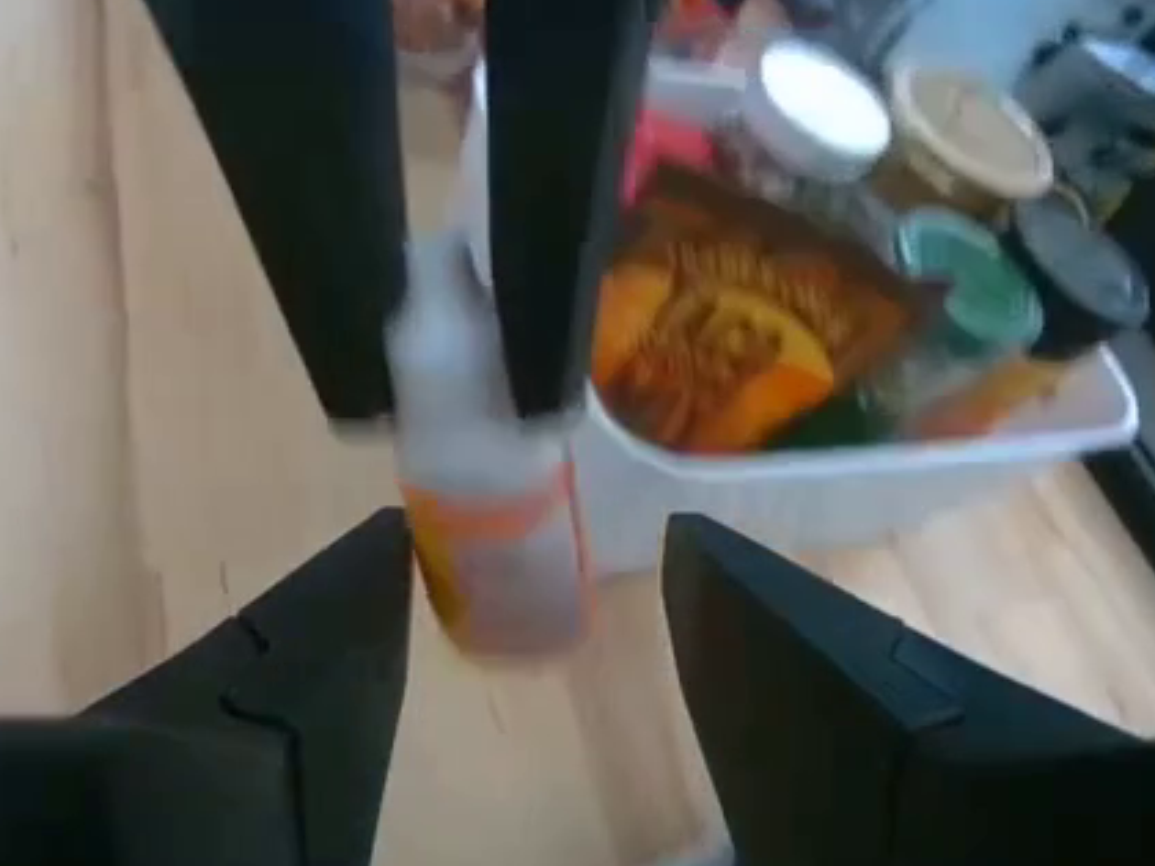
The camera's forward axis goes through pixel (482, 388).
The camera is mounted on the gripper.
What translation vector, in inches, points from the camera to the small bottle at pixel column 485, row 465? Axes: x right, y up, z backward. (0.0, -0.3, -3.5)
